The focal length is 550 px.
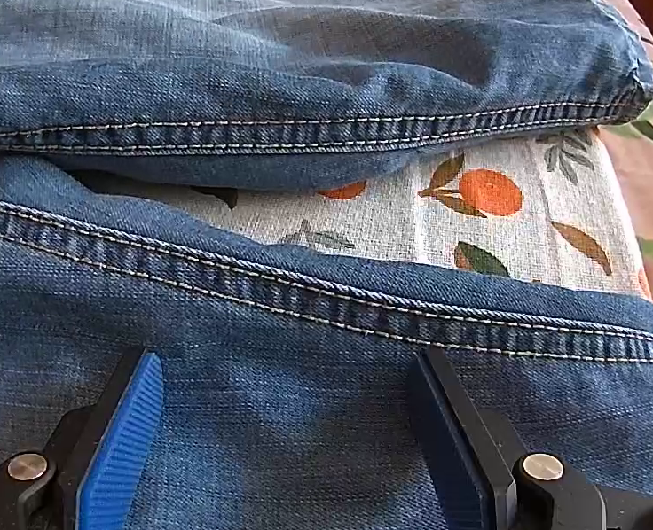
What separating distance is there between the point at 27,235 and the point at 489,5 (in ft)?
0.63

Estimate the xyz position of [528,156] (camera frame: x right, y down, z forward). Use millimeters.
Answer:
(75, -39, 190)

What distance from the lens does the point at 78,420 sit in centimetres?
8.5

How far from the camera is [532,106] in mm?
177

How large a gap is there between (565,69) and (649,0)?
1.79 meters

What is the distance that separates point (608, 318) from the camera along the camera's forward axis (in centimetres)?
12.9

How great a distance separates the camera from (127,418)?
0.289 feet

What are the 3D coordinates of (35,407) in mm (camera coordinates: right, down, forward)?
(-68, 35, 114)

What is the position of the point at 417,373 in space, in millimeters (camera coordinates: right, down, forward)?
(19, 23, 111)

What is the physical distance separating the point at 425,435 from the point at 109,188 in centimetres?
12.1

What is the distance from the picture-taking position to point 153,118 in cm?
14.6

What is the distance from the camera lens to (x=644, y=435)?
11.3cm

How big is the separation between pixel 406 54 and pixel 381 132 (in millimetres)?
37

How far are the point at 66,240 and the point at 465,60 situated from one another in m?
0.14

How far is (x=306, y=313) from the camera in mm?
124

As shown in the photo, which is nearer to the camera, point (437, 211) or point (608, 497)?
point (608, 497)

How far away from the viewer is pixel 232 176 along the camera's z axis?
0.16 meters

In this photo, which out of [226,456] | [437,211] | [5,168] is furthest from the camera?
[437,211]

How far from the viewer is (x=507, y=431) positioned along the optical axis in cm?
8.7

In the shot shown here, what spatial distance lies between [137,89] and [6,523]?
12.2 cm

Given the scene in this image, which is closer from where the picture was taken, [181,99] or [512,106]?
[181,99]

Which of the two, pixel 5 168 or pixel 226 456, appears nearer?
pixel 226 456

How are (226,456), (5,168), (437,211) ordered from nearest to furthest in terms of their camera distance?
1. (226,456)
2. (5,168)
3. (437,211)
